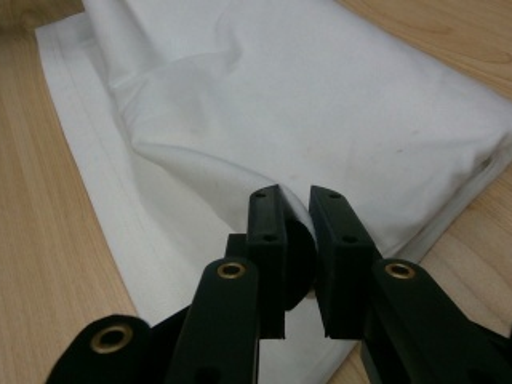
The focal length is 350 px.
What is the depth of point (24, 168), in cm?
22.3
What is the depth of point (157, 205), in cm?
18.1
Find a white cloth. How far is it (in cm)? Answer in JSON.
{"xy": [226, 98], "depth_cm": 19.7}
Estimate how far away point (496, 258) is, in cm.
13.9
